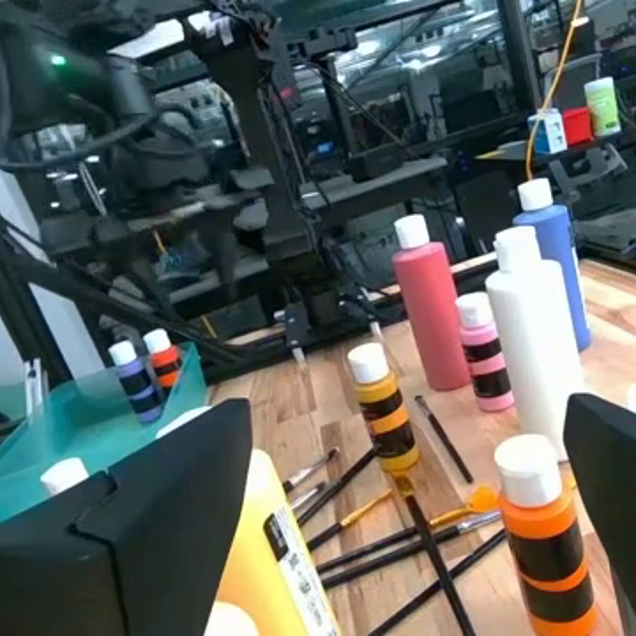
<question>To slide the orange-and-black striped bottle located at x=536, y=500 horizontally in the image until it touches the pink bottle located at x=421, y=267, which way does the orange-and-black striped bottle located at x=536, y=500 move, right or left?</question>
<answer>left</answer>
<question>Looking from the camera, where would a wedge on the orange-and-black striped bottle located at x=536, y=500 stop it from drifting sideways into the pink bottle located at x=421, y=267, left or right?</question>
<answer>left</answer>
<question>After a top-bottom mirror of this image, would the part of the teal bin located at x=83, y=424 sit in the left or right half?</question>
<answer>left</answer>
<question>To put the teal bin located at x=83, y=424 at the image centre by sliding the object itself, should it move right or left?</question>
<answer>right</answer>
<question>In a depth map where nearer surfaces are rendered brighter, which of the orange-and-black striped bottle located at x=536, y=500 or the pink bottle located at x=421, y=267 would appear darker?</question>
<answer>the pink bottle</answer>
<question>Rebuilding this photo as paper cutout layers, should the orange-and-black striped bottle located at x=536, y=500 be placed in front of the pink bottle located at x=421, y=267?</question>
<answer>yes</answer>
